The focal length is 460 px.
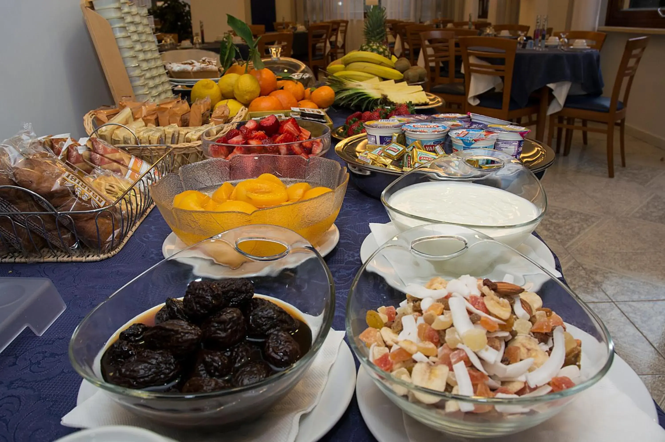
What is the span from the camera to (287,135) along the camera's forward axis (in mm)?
1136

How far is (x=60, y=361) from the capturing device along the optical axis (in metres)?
0.56

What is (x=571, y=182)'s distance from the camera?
9.98 ft

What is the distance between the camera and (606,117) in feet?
10.1

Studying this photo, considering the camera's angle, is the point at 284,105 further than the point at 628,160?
No

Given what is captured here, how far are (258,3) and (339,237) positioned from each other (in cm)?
832

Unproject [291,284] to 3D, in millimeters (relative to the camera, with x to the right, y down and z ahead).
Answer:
(-51, 79, 576)

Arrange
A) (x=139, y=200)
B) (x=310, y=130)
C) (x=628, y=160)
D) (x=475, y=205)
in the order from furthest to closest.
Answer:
(x=628, y=160) > (x=310, y=130) > (x=139, y=200) > (x=475, y=205)

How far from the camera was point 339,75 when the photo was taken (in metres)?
2.38

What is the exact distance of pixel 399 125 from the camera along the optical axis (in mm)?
1073

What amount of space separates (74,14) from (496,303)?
1902 mm

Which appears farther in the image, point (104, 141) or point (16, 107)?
point (16, 107)

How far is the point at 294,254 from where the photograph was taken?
1.89 ft

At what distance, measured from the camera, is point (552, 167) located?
10.8ft

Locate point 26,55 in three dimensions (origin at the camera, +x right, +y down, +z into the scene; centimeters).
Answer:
(-96, -52, 145)

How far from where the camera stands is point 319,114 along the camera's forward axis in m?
1.40

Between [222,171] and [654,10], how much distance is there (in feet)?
14.5

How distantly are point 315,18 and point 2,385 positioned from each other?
9606 millimetres

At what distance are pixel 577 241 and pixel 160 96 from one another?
2027mm

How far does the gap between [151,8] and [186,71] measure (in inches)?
161

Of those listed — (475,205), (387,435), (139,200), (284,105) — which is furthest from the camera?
(284,105)

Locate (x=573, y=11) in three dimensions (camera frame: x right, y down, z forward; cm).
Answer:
(247, -214, 471)

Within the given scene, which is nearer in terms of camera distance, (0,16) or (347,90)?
(0,16)
